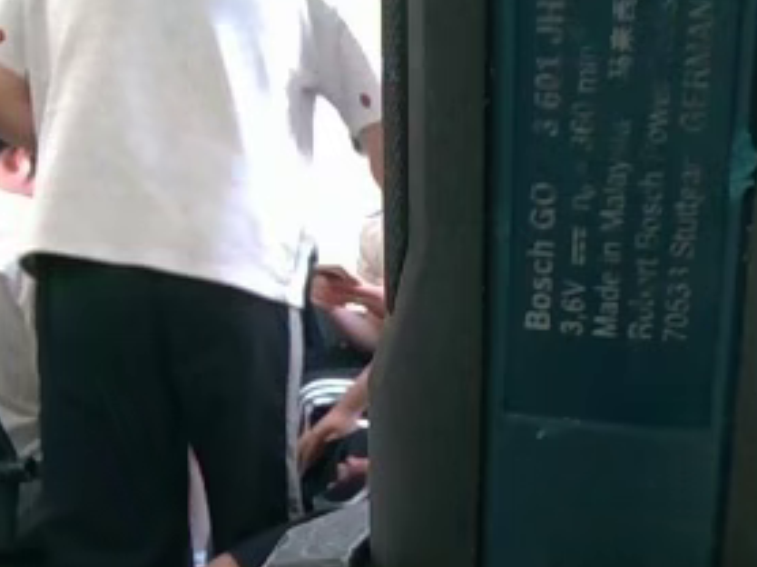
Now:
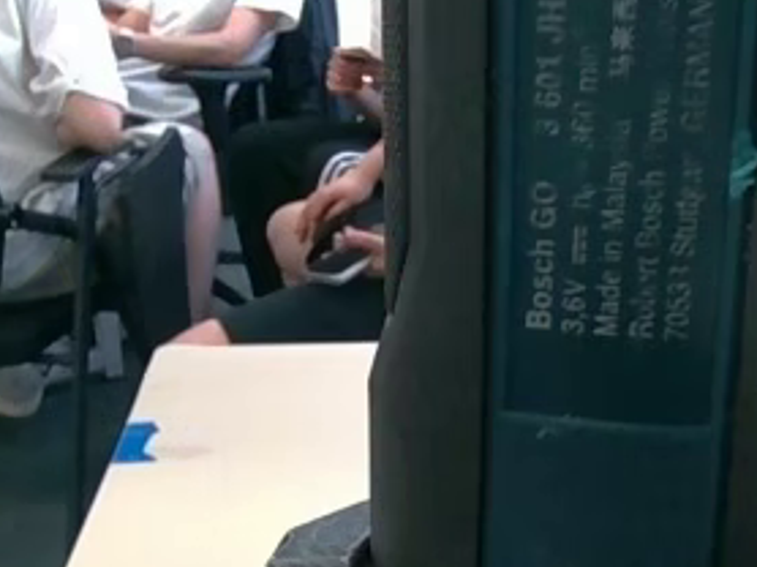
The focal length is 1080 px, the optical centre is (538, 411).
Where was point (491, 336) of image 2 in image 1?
on the gripper
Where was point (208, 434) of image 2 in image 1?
out of view
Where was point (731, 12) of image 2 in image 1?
on the gripper
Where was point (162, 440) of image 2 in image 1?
out of view
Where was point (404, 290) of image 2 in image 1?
on the gripper
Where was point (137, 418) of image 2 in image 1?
out of view
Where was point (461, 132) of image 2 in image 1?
on the gripper
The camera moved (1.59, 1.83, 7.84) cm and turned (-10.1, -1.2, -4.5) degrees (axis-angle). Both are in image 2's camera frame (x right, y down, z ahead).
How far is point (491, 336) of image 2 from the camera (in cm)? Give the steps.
Match in image 1: it moves with the camera, so can't triangulate
Depth by eye ≈ 6.4 cm
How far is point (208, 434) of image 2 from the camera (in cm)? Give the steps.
Match in image 1: out of view, so can't triangulate
Depth by eye ≈ 56.0 cm
